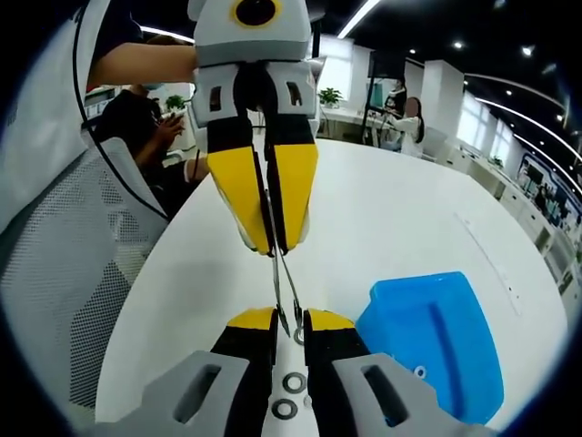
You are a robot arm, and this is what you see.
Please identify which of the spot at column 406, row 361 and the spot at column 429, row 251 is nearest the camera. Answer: the spot at column 406, row 361
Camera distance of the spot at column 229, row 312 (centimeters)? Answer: 15.7 cm
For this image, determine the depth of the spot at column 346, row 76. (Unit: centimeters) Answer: 312.1 cm
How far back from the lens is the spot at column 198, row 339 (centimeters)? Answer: 13.1 cm
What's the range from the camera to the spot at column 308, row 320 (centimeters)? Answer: 8.9 cm
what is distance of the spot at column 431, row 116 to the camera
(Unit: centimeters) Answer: 272.1 cm
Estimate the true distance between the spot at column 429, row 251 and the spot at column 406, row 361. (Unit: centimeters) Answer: 18.1 cm
